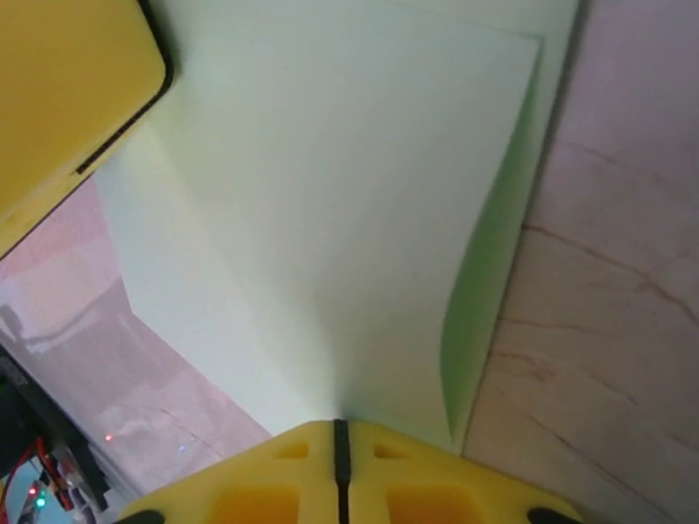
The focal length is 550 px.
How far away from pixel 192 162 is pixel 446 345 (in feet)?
0.165

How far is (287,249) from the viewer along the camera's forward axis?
82 millimetres

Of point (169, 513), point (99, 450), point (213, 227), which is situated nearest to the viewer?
point (169, 513)

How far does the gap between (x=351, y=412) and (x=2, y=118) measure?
65 millimetres

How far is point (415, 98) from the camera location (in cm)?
5.4

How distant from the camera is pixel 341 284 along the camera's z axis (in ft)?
0.252

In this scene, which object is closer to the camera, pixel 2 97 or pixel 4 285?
pixel 2 97

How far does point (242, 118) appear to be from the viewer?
7.4 cm

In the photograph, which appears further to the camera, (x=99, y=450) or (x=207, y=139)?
(x=99, y=450)

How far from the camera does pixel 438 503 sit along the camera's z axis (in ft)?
0.236

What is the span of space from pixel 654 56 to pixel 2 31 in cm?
6.5

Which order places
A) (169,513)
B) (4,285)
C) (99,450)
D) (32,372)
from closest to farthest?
(169,513) → (4,285) → (99,450) → (32,372)

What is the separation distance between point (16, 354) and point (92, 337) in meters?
0.228

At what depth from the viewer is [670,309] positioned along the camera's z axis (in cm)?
4.7

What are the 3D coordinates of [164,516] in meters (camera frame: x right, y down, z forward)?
(-0.021, 0.029, 0.063)

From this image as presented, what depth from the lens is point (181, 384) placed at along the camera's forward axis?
5.80 inches

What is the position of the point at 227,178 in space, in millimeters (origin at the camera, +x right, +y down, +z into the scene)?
(-19, -13, 84)

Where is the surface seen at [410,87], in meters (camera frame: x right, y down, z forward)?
(0.006, -0.017, 0.054)

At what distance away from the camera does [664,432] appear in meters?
0.053

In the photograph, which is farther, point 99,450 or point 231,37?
point 99,450

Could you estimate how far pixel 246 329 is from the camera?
104 millimetres
